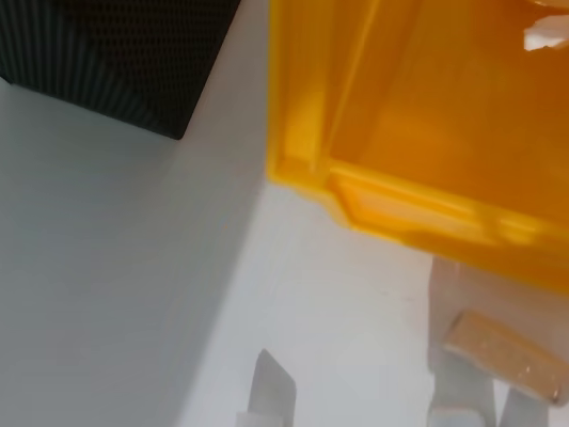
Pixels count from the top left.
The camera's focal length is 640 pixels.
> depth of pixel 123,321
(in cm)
21.3 cm
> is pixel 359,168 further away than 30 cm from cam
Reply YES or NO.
NO
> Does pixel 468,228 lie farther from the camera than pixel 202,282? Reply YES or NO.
NO
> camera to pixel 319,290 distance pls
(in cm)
20.6 cm
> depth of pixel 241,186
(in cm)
21.8 cm
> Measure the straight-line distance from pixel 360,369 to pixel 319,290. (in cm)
2.7 cm
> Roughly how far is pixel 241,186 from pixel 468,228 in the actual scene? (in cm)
8.8 cm
